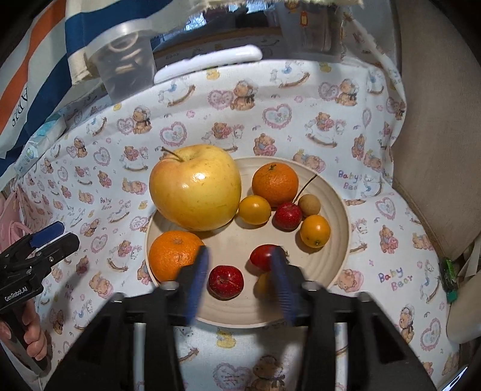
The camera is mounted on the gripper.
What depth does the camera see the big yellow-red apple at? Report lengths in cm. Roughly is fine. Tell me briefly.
Close to 14 cm.
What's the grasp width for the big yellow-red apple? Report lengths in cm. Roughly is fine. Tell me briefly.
8 cm or so.
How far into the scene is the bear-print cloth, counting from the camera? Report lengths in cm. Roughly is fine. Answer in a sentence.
The depth is 19 cm.
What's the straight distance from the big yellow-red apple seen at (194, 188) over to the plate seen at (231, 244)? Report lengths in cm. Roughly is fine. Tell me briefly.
Roughly 7 cm.
